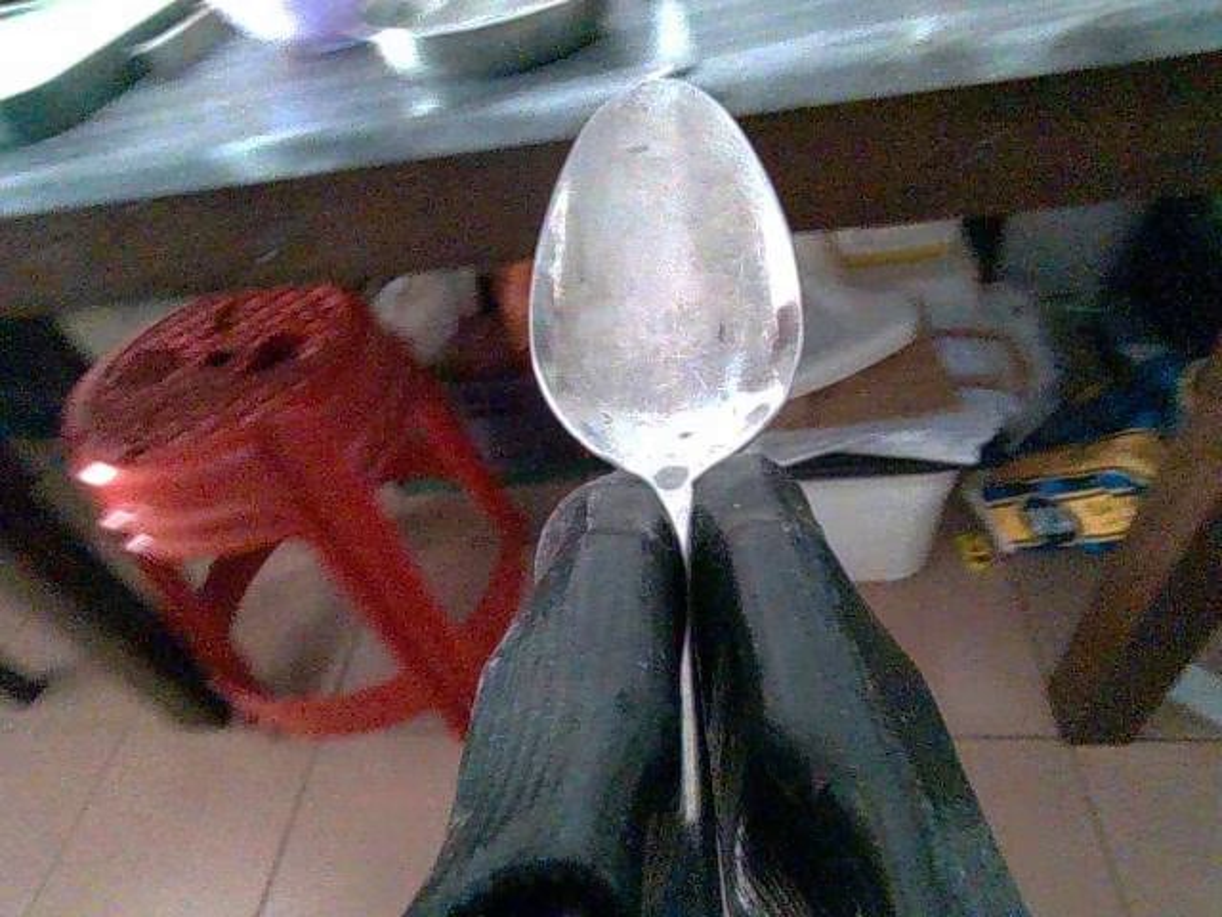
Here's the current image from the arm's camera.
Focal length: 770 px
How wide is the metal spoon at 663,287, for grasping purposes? Around 4.6 centimetres
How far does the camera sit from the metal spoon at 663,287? Around 11.6 centimetres
